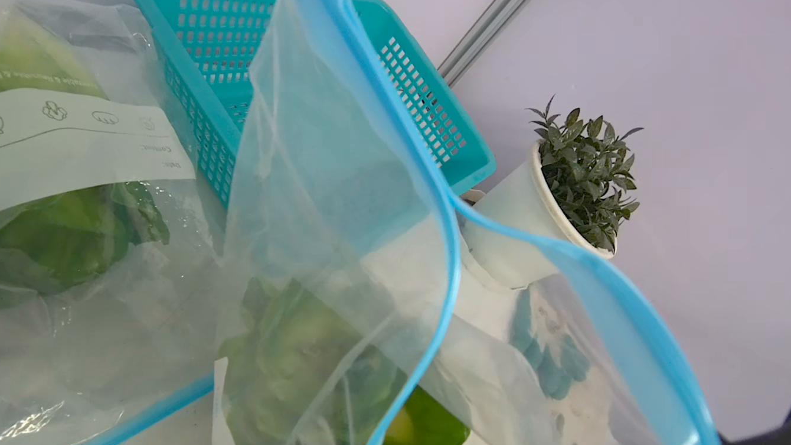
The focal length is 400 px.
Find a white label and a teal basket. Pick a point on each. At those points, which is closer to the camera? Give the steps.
White label: pixel (9, 149), depth: about 19.9 cm
Teal basket: pixel (205, 9), depth: about 36.4 cm
Comparison: 19.9 < 36.4
Answer: white label
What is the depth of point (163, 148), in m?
0.247
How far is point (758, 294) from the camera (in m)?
0.504
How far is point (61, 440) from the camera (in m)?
0.236
